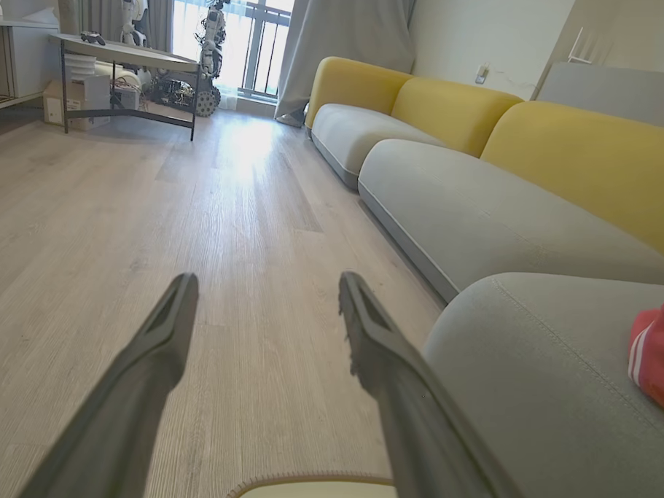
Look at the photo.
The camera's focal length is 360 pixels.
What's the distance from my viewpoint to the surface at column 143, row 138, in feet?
6.2 ft.

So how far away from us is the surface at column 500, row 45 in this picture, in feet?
The camera is 7.2 ft from the surface at column 500, row 45.

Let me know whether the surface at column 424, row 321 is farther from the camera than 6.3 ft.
no

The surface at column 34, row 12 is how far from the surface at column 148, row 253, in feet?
~7.0 ft

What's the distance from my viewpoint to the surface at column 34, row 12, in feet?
Estimated at 6.1 ft.

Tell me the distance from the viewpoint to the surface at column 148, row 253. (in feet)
Approximately 3.2 ft.

